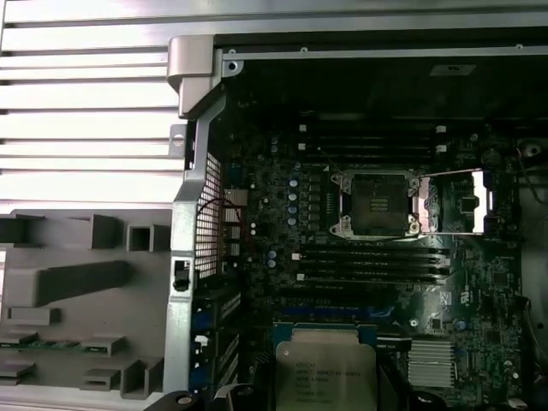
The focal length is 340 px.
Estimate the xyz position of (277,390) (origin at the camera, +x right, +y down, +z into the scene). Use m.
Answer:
(0.001, 0.077, 0.144)

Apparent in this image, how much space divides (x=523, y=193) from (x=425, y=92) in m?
0.168

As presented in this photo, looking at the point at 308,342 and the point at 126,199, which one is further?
the point at 126,199

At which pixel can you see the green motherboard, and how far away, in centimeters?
(282, 215), 36.6 centimeters

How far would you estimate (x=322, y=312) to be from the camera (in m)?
0.356

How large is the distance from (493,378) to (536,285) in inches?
4.12

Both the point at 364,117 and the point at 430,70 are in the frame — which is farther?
the point at 364,117

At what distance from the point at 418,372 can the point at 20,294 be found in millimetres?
367

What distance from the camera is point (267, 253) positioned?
0.364 meters

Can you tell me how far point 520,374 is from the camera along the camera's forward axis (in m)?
0.334

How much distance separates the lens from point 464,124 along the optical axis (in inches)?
13.93

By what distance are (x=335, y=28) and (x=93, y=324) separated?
449 millimetres

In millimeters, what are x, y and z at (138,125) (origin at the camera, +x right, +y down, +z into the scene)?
(-156, -98, 388)

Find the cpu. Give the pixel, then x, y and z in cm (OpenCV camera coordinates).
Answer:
[325, 372], at (2.2, 6.9, 14.3)

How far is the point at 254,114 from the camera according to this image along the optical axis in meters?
0.366

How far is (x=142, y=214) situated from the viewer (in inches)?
15.14

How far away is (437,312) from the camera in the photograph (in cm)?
34.5

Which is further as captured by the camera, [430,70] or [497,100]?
[497,100]

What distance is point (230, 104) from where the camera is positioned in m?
0.267
